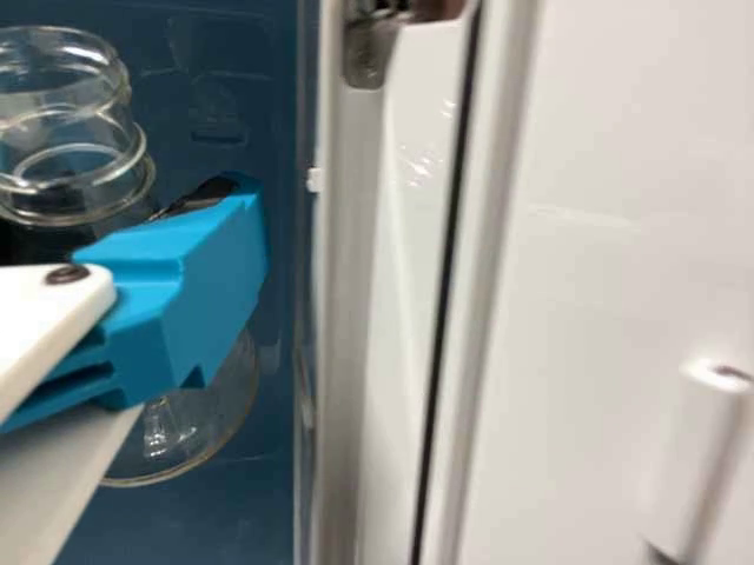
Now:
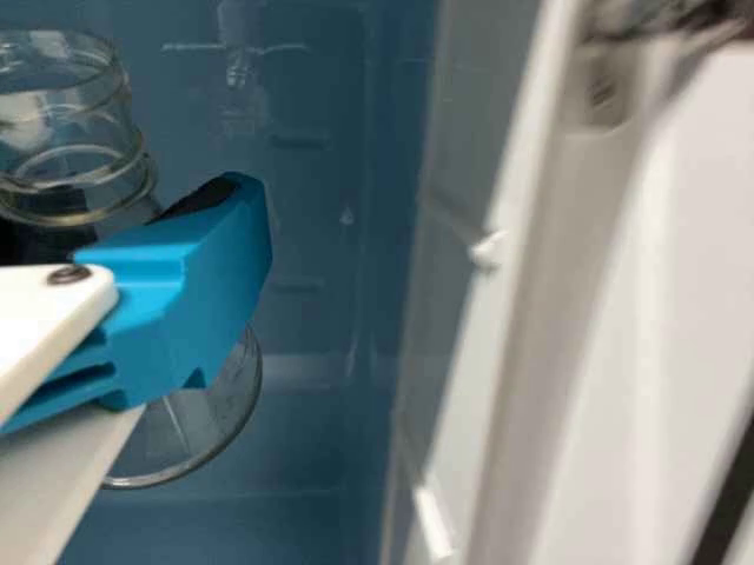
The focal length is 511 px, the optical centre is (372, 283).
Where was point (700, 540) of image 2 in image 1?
[436, 356]
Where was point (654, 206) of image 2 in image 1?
[398, 135]
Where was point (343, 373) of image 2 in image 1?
[273, 346]
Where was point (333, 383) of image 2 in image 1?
[265, 355]
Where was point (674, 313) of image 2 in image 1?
[412, 205]
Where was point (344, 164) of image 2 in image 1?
[262, 154]
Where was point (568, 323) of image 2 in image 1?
[367, 228]
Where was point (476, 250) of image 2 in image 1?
[310, 185]
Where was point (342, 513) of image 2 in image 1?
[277, 474]
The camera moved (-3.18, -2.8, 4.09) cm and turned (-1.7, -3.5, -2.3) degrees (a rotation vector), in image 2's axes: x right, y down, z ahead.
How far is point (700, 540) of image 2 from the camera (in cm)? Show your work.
Match in image 1: (436, 356)
Lens distortion: small
Without the rotation = (436, 356) rotated by (1.7, 3.5, 2.3) degrees = (465, 344)
Disparity in x = 465 − 700 = -235 px
Pixels from centre = 465 − 372 = 93 px
Depth = (focal length × move right − pixels from centre × move ahead) / disparity = (511 × (-3.18) − 93 × 4.09) / (-235) = (-1624.98 − 380.37) / (-235) = -2005.35 / (-235) = 8.5 cm
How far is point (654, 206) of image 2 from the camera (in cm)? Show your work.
Match in image 1: (398, 135)
Lens distortion: small
Without the rotation = (398, 135) rotated by (1.7, 3.5, 2.3) degrees = (436, 119)
Disparity in x = 436 − 654 = -218 px
Pixels from centre = 436 − 372 = 64 px
Depth = (focal length × move right − pixels from centre × move ahead) / disparity = (511 × (-3.18) − 64 × 4.09) / (-218) = (-1624.98 − 261.76) / (-218) = -1886.74 / (-218) = 8.7 cm
